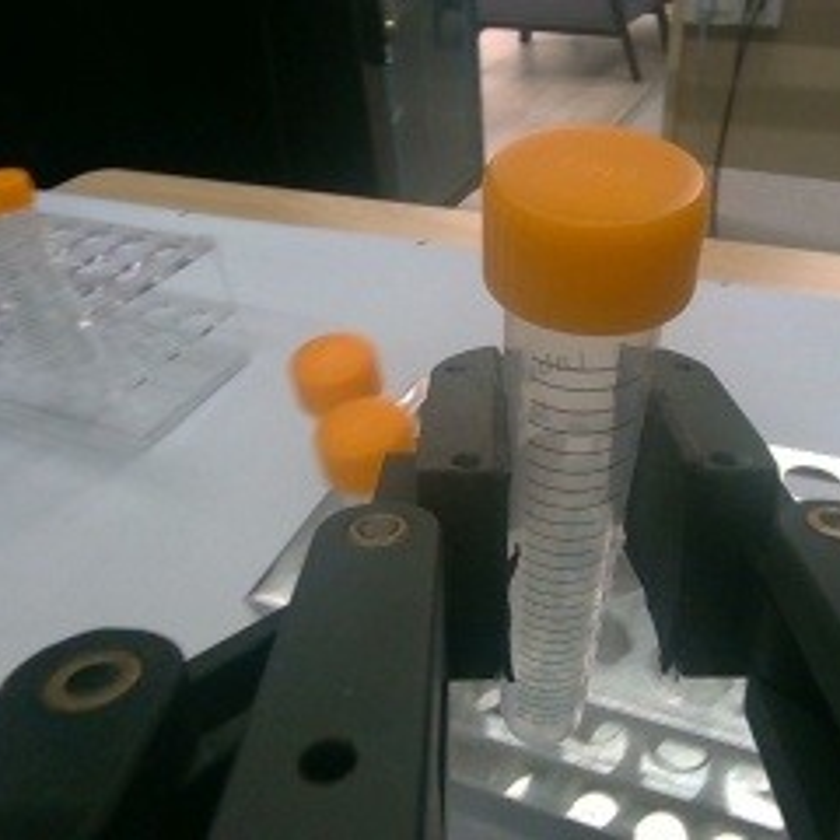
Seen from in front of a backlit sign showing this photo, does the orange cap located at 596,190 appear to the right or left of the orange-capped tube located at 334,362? Right
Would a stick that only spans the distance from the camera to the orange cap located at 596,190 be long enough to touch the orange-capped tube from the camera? No
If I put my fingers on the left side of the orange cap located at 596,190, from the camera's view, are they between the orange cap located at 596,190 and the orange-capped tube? Yes
